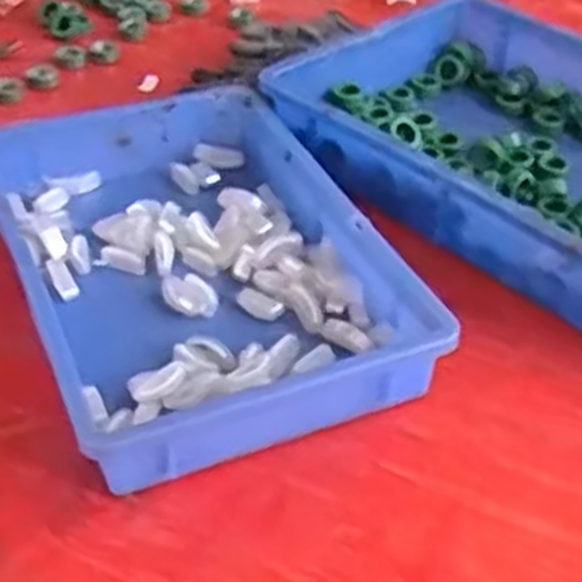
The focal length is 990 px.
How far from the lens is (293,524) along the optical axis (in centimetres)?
57.0

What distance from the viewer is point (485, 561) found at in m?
0.545

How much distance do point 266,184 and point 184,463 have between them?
308 millimetres

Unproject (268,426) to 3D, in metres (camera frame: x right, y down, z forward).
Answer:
(-0.014, 0.082, 0.602)

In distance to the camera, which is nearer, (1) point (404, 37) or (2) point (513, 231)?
(2) point (513, 231)

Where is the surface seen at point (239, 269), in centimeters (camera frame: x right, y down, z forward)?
(-3.8, -1.6, 74.0)

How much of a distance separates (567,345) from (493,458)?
0.137m

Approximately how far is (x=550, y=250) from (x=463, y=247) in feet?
0.238

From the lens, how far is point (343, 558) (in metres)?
0.550

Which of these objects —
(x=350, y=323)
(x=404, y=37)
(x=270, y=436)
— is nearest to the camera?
(x=270, y=436)

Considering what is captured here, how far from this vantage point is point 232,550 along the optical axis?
0.561m

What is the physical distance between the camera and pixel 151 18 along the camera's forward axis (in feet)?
3.651

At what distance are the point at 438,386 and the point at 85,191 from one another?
0.359 meters

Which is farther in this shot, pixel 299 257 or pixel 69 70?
pixel 69 70

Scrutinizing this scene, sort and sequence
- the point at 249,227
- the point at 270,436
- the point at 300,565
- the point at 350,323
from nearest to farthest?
the point at 300,565, the point at 270,436, the point at 350,323, the point at 249,227

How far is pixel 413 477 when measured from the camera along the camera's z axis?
59.1 cm

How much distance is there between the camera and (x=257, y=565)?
0.552 m

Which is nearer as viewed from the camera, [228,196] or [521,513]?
[521,513]

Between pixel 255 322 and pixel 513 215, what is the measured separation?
7.92 inches

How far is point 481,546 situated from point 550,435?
0.351ft

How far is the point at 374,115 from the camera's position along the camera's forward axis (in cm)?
90.2

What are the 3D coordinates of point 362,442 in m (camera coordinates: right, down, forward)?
(0.045, 0.095, 0.618)

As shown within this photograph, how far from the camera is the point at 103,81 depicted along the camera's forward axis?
39.99 inches
